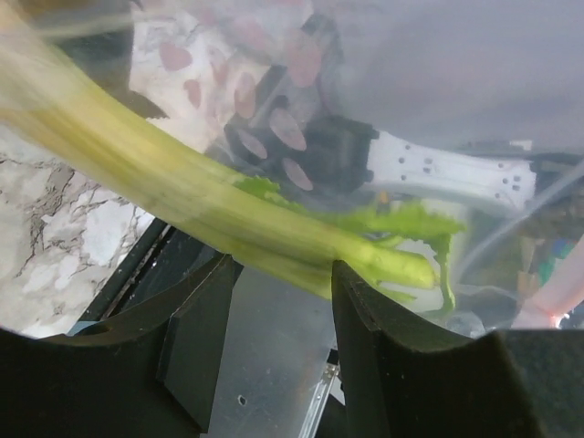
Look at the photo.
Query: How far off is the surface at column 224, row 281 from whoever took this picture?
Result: 133 millimeters
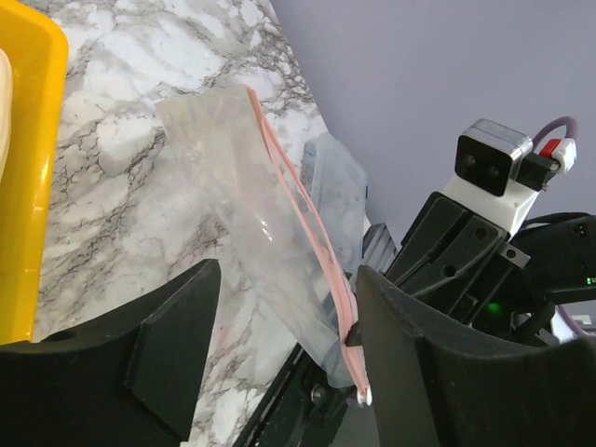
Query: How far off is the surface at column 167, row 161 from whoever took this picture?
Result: 397 millimeters
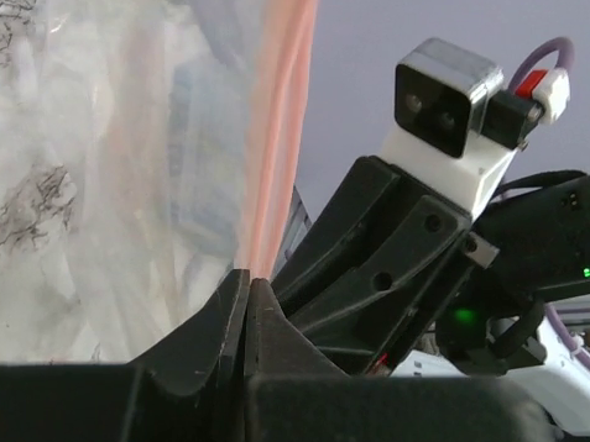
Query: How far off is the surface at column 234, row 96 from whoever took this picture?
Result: 578 millimeters
